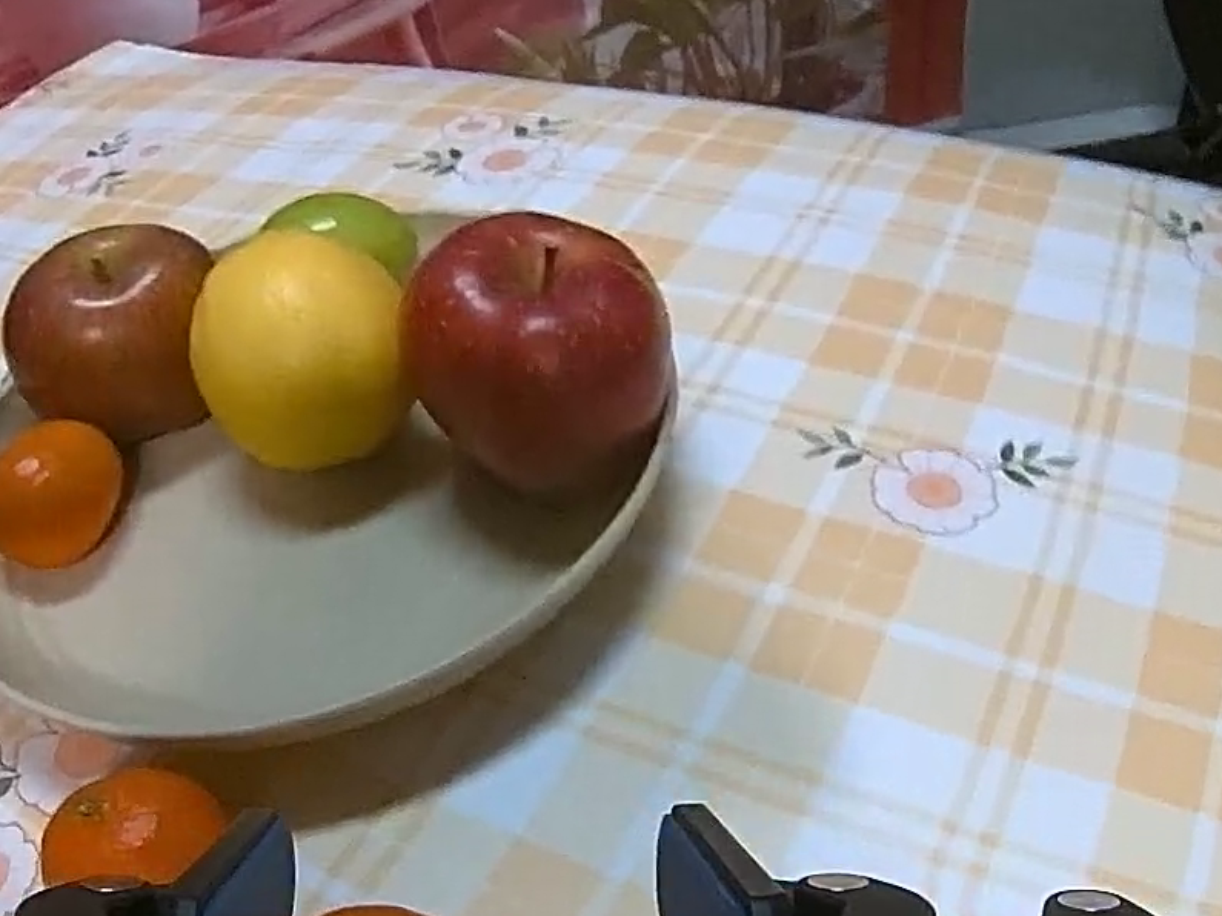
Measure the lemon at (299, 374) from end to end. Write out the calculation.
True size ≈ 6.0 cm
Opposite edges: (285, 231), (309, 471)
Size in the image = √((309 − 285)² + (471 − 231)²) = 241 px
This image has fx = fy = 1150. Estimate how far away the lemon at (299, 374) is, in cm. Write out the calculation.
Distance = focal length × true size / size in the image = 1150 × 6.0 / 241 = 28.6 cm
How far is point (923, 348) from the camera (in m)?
0.296
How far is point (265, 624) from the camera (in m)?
0.266
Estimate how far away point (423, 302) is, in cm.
25.6
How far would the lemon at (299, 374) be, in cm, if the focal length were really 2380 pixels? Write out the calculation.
Distance = focal length × true size / size in the image = 2380 × 6.0 / 241 = 59.3 cm
